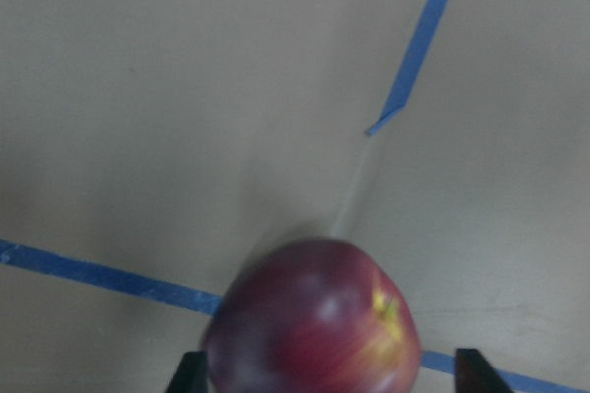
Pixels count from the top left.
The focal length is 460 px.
Tell me the along-axis distance from the gripper's tips to the red apple. Report lengths in m. Leave out the unit. -> 0.033
Need the left-right offset of the red apple wrt the fingertips. Report lengths in m. Leave out the unit. Positive means right. -> -0.005
